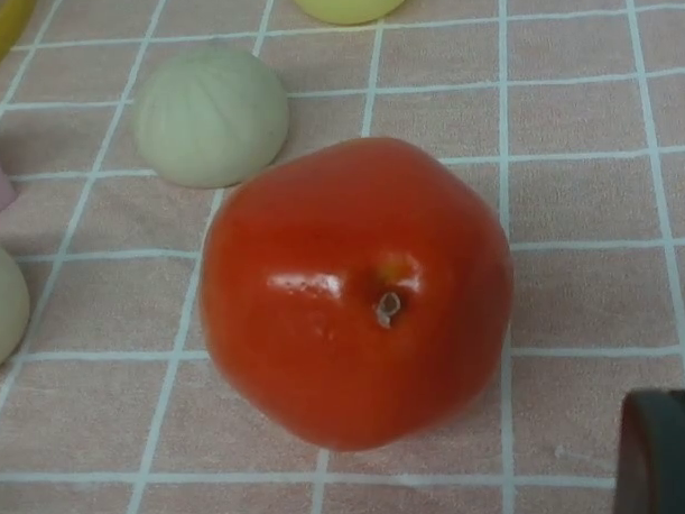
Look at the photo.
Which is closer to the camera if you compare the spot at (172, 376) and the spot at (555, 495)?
spot at (555, 495)
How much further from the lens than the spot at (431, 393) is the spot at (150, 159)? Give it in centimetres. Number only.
10.8
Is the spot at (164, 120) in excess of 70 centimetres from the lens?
No
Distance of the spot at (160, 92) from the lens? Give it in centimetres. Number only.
33.0
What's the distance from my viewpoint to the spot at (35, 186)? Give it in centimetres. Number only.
36.3
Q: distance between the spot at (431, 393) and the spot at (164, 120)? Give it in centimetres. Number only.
14.5
